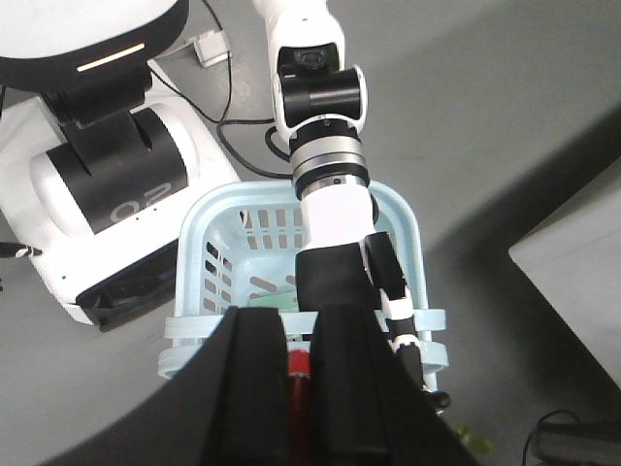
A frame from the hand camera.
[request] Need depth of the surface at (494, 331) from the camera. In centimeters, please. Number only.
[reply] 130
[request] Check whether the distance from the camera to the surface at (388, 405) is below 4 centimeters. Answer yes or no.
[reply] No
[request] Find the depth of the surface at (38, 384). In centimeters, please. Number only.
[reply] 107
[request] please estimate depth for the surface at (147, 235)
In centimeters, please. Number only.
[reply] 95
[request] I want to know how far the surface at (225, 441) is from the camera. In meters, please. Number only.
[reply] 0.07
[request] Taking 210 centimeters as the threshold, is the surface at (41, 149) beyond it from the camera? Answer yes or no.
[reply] No
